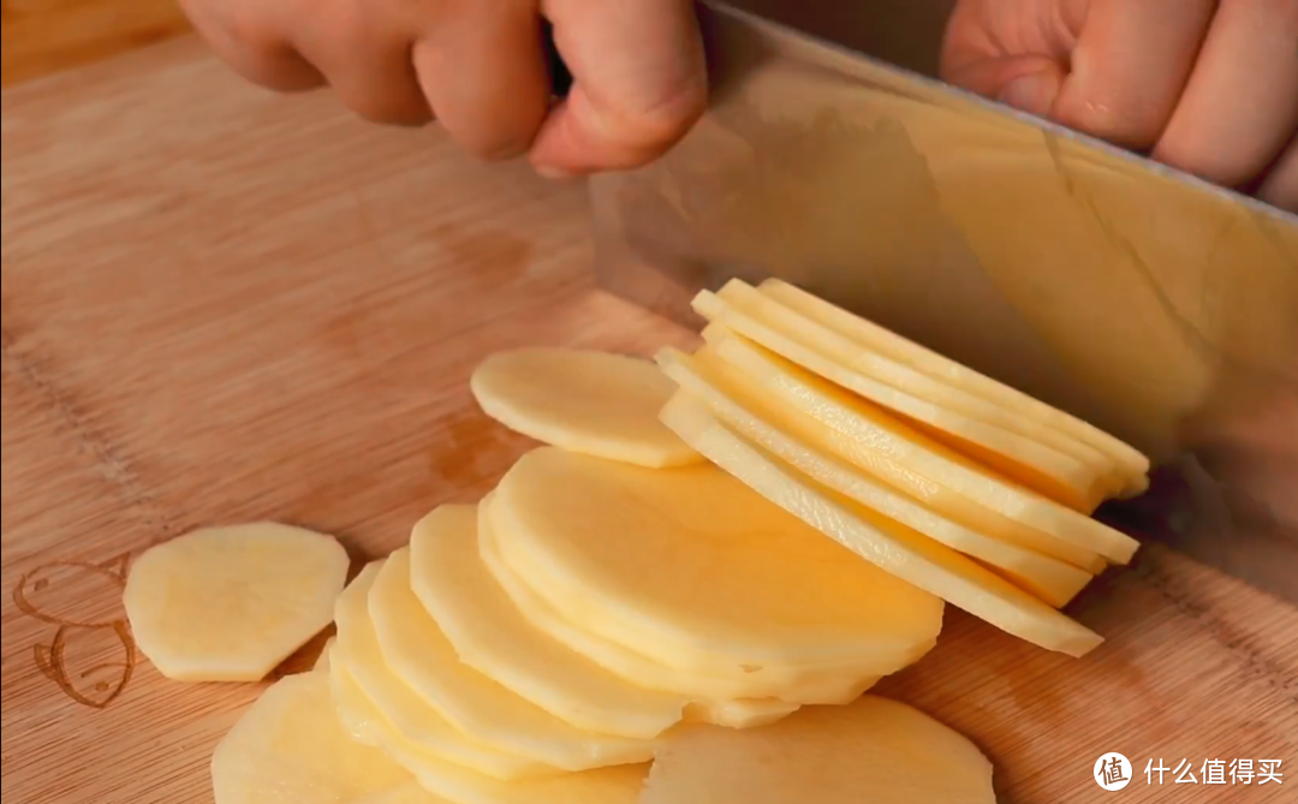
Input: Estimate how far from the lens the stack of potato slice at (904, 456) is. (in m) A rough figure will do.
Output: 0.30 metres
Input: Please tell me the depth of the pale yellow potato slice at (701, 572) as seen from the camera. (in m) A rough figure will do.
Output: 0.30 metres
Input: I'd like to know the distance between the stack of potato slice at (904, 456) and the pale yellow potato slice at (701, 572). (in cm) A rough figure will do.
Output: 4 centimetres
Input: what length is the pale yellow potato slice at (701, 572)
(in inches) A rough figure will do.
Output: 3 inches
